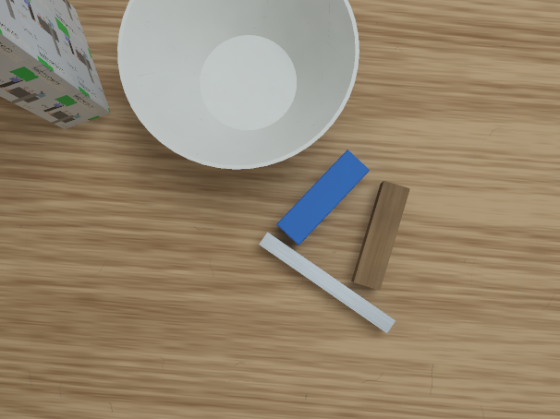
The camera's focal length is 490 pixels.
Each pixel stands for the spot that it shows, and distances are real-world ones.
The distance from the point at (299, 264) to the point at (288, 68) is 0.152 m.
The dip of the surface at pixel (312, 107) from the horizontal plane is 59 deg.
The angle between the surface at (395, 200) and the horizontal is 0 deg.
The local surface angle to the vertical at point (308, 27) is 31 deg.
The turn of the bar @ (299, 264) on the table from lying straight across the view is 35 deg.
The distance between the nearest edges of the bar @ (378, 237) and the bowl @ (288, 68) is 0.071 m.
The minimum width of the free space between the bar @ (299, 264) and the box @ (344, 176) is 0.005 m.
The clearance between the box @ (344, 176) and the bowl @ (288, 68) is 0.035 m.
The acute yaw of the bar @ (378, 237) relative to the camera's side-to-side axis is 73 deg.
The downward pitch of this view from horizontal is 85 deg.
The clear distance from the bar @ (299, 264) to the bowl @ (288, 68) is 0.062 m.
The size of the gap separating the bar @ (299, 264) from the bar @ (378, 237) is 0.006 m.
